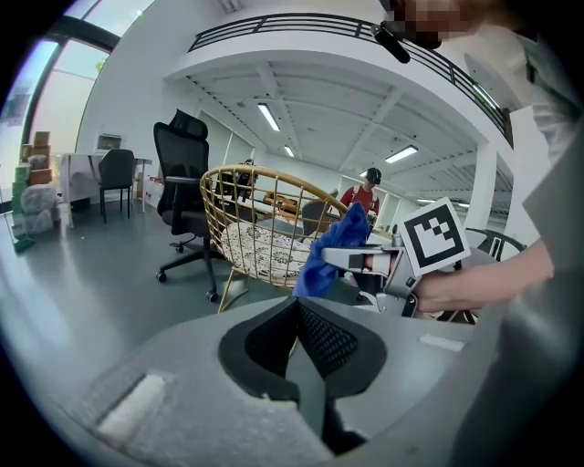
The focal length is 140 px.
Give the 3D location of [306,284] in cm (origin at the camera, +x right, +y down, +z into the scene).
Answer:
(2.2, 9.1, 22.9)

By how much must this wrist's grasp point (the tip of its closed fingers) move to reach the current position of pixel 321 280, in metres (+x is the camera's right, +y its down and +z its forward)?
(0.041, 0.032, 0.120)

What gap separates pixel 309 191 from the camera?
8.28 inches

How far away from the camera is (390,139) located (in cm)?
231.0

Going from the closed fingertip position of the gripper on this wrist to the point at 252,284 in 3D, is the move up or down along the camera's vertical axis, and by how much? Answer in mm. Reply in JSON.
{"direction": "down", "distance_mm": 347}

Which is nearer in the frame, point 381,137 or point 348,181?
point 381,137

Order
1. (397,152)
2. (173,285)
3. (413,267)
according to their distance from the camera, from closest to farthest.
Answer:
(413,267) < (173,285) < (397,152)

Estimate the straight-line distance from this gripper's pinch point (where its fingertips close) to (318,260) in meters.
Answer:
0.13

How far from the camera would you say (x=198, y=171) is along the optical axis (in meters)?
0.87

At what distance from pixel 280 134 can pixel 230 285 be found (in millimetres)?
4759

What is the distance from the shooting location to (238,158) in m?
4.50

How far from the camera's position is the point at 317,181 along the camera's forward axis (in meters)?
5.05

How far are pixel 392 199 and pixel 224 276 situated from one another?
6.32 meters

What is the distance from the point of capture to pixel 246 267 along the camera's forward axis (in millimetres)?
383

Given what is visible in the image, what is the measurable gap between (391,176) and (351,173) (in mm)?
1501

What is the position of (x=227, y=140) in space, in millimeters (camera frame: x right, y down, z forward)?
(-2079, -2894, 3652)

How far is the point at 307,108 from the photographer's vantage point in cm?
228.0

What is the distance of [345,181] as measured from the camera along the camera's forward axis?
197.08 inches

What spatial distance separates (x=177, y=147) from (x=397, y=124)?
3178 mm

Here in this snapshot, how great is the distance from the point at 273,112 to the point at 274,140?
6.801ft

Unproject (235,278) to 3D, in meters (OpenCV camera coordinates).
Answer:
(-0.449, 0.368, 0.999)

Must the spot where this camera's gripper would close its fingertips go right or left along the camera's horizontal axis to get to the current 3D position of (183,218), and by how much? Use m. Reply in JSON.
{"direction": "left", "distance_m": 0.572}

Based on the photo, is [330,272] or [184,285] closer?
[330,272]

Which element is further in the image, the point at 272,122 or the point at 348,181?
the point at 348,181

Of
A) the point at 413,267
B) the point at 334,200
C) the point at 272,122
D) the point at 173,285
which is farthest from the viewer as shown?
the point at 272,122

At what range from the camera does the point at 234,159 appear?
14.118 feet

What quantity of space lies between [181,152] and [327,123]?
317.9cm
